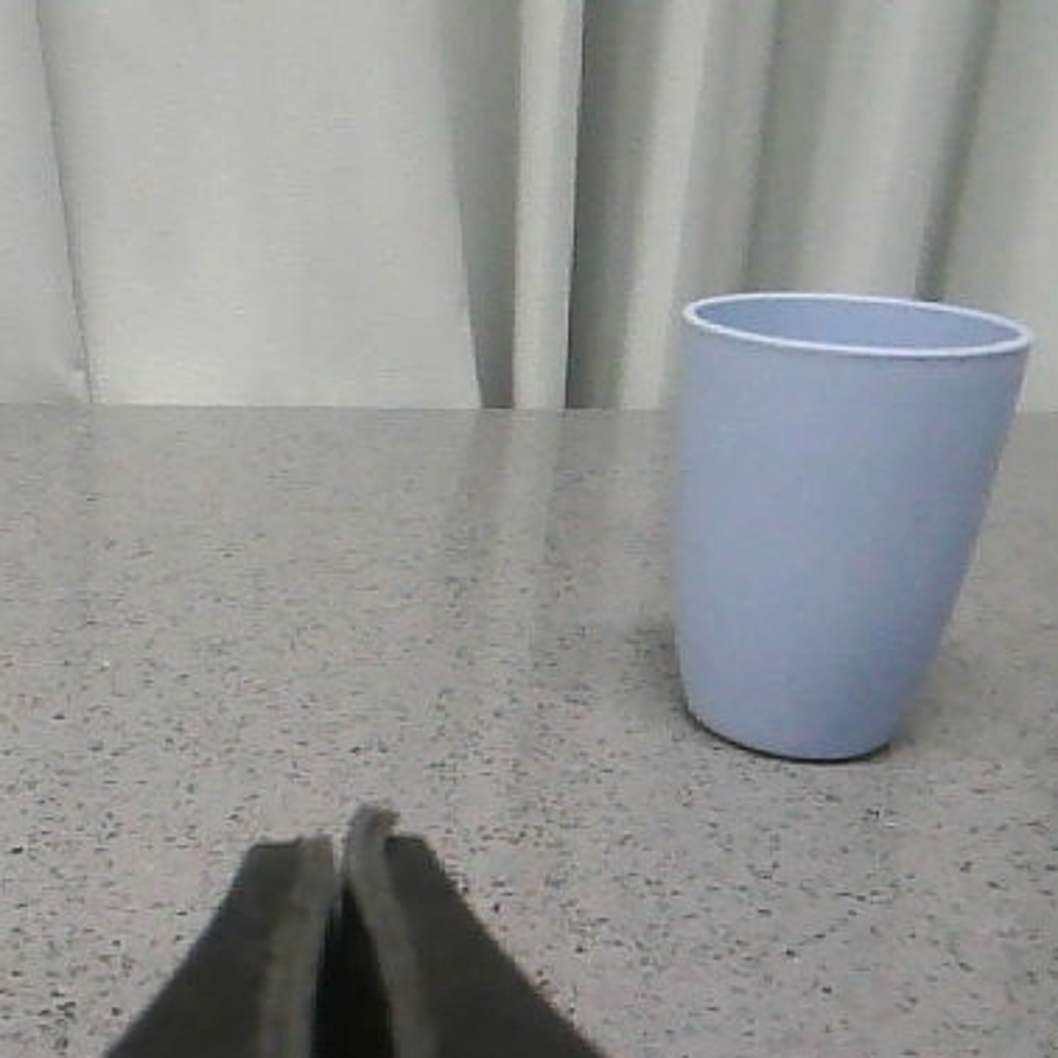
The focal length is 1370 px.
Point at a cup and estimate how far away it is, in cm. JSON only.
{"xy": [846, 418], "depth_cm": 29.9}
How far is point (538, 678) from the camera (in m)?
0.389
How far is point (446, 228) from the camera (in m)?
0.658
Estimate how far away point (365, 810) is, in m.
0.312
